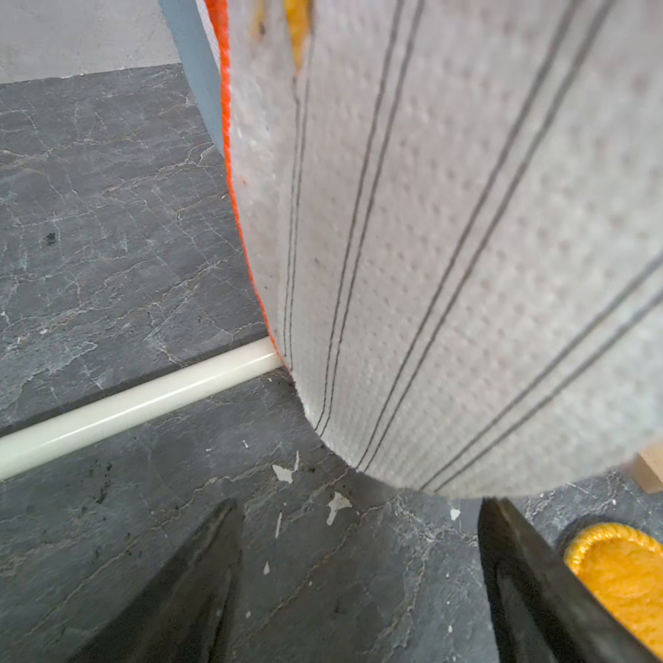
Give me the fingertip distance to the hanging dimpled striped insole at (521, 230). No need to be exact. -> 8 centimeters.
